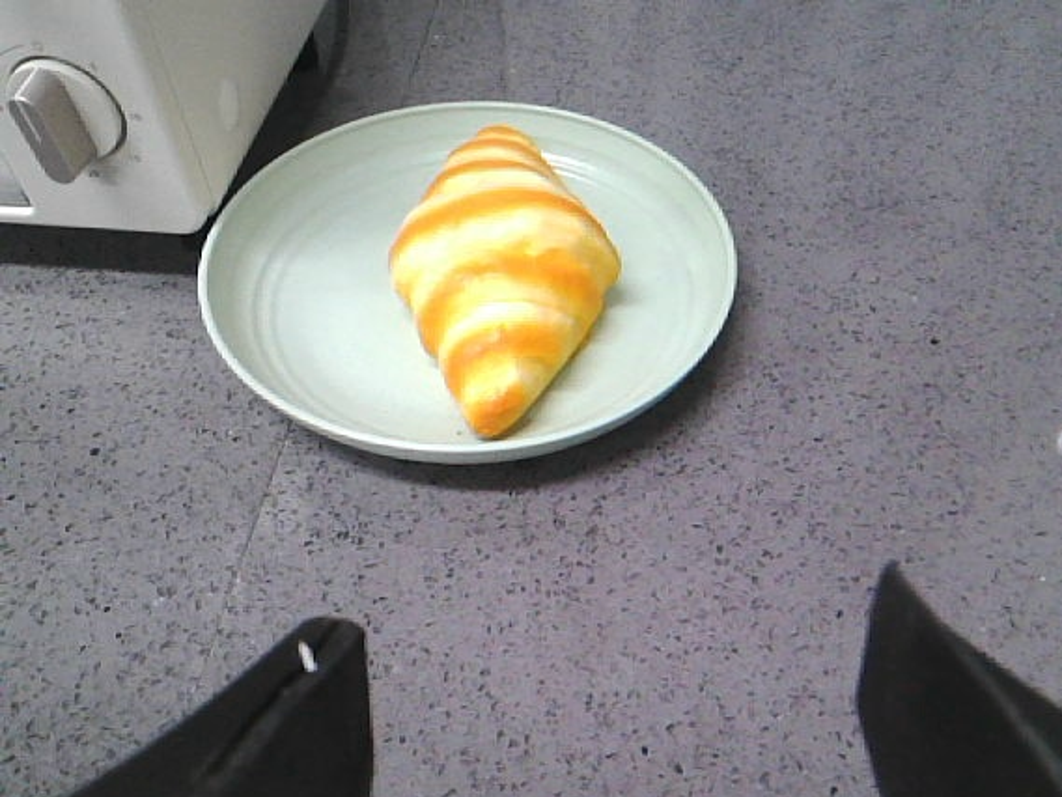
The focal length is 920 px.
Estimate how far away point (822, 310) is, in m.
0.367
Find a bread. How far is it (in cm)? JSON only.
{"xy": [504, 265], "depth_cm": 31.3}
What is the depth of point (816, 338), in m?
0.356
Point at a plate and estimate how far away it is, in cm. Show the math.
Pixel: (305, 318)
Opposite edges: (198, 282), (734, 282)
Size in the image = 734 - 198 = 536 px
Actual size ≈ 19.1 cm
Depth = focal length × actual size / size in the image = 920 × 19.1 / 536 = 32.8 cm
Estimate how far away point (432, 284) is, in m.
0.318
